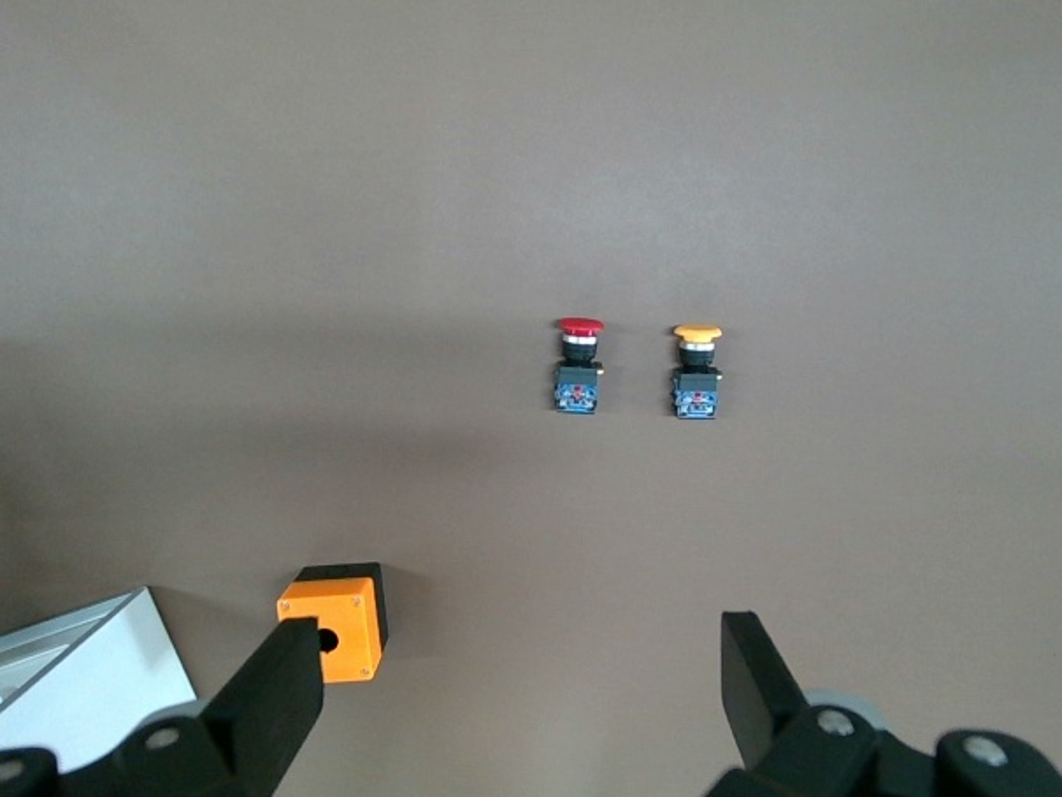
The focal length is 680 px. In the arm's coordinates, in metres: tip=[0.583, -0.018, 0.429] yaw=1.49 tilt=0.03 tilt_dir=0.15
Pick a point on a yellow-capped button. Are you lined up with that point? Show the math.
Yellow-capped button: pixel (696, 332)
Where the gripper would land: (545, 375)
Error right in the image ≈ 0.126 m
Error up in the image ≈ 0.037 m
Image right, in the arm's axes = (cos(yaw), sin(yaw)) = (cos(1.49), sin(1.49)) = (0.081, 0.997)
Image up, in the arm's axes = (-sin(yaw), cos(yaw)) = (-0.997, 0.081)
Move = error right × image right + error up × image up = 0.126 × (0.081, 0.997) + 0.037 × (-0.997, 0.081) = (-0.027, 0.129) m
Goal = tip + move = (0.583, -0.018) + (-0.027, 0.129) = (0.556, 0.111) m
Length of the move = √((-0.027)² + 0.129²) = 0.132 m
Lined up (within 0.02 m)? 0.132 ≥ 0.02, so no
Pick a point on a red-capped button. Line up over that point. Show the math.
Red-capped button: pixel (583, 327)
Where the gripper would land: (545, 375)
Error right in the image ≈ 0.033 m
Error up in the image ≈ 0.044 m
Image right, in the arm's axes = (cos(yaw), sin(yaw)) = (cos(1.49), sin(1.49)) = (0.081, 0.997)
Image up, in the arm's axes = (-sin(yaw), cos(yaw)) = (-0.997, 0.081)
Move = error right × image right + error up × image up = 0.033 × (0.081, 0.997) + 0.044 × (-0.997, 0.081) = (-0.041, 0.036) m
Goal = tip + move = (0.583, -0.018) + (-0.041, 0.036) = (0.542, 0.018) m
Length of the move = √((-0.041)² + 0.036²) = 0.055 m
Lined up to begin with (within 0.02 m)? 0.055 ≥ 0.02, so no
